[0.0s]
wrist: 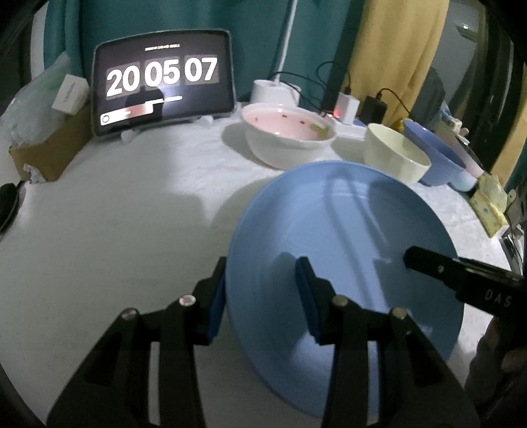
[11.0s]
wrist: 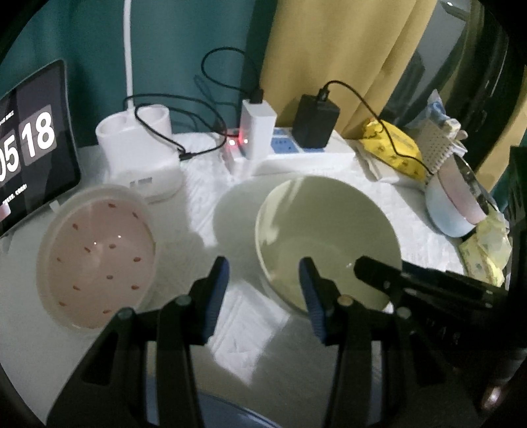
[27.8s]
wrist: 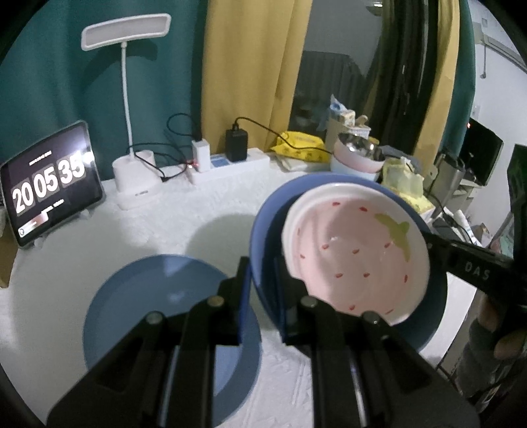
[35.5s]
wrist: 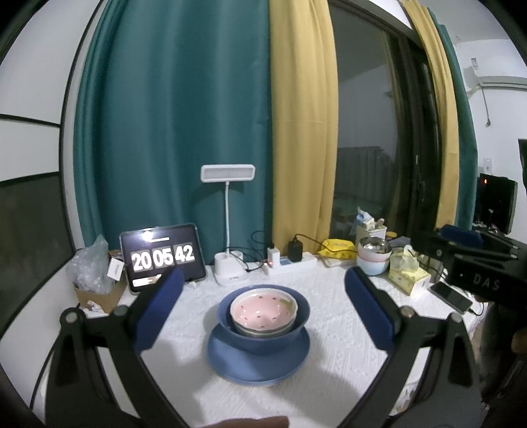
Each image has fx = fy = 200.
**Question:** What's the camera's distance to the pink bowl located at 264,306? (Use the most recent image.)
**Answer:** Its depth is about 14.9 inches.

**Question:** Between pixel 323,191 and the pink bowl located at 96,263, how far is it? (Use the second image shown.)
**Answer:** That's roughly 8.6 inches.

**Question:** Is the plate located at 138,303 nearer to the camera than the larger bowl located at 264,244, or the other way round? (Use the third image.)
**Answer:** The larger bowl is in front.

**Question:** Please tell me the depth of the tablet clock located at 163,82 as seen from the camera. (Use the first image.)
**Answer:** Depth: 9.5 inches.

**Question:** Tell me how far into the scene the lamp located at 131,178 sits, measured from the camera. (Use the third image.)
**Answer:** Depth: 12.9 inches.

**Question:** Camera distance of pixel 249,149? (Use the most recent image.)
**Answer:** I'd say 24.3 inches.

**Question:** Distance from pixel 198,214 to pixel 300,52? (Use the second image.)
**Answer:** Roughly 8.6 inches.

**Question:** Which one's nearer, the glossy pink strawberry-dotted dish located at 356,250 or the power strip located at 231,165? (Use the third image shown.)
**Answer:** It looks like the glossy pink strawberry-dotted dish is nearer.

